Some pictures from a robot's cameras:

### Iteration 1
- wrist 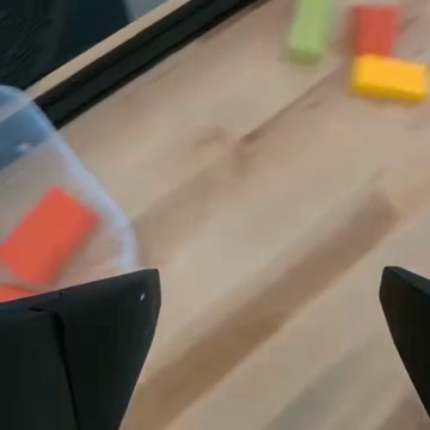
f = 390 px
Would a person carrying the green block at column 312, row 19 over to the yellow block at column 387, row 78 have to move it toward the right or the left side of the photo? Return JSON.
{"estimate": "right"}

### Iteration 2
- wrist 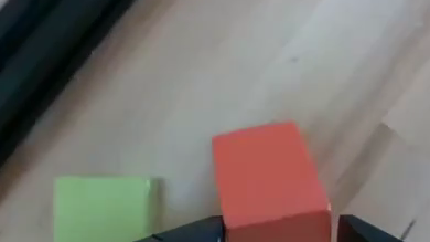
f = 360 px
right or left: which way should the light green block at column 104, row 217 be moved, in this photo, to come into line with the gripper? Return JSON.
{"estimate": "right"}
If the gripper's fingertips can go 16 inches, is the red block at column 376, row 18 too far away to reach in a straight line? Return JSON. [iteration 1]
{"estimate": false}
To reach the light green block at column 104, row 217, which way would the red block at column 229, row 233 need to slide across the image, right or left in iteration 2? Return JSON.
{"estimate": "left"}
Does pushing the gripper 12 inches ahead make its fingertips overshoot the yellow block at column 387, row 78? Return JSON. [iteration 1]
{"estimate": true}
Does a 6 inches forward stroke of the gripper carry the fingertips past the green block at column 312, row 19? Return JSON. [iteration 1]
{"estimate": false}
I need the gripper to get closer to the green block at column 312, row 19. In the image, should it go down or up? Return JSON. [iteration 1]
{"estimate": "up"}
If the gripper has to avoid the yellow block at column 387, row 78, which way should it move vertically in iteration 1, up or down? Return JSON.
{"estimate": "down"}
